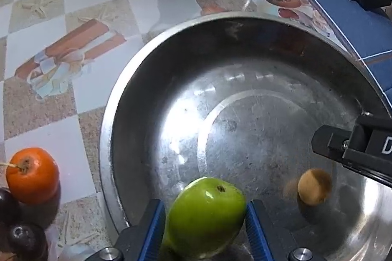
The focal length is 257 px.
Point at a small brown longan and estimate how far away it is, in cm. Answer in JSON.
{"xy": [313, 188], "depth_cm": 15.9}
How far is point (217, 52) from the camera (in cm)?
20.4
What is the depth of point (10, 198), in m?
0.12
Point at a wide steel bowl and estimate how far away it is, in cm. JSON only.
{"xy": [114, 137], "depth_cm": 14.0}
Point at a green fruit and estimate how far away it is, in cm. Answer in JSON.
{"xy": [205, 216], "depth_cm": 10.9}
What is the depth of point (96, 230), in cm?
14.6
